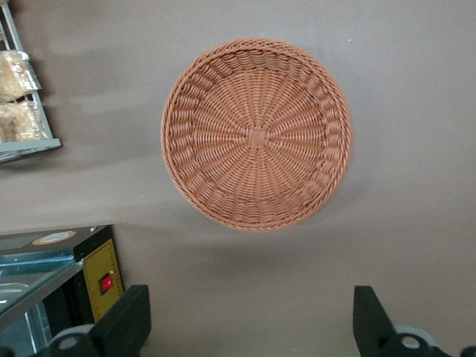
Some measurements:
* **the basket @ (256, 135) distance from fingertips:** 0.434 m.
